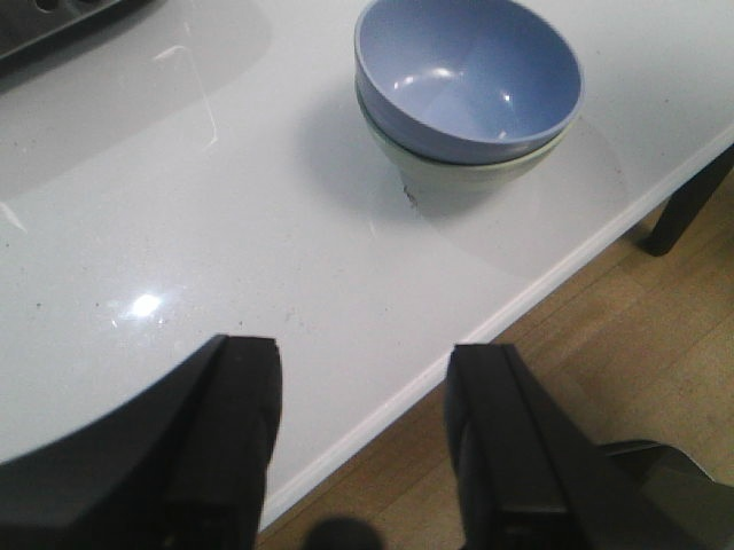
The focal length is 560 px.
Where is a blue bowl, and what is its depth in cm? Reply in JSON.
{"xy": [467, 80], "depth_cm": 37.7}
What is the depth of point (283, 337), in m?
0.325
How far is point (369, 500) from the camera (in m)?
0.968
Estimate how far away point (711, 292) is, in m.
1.158
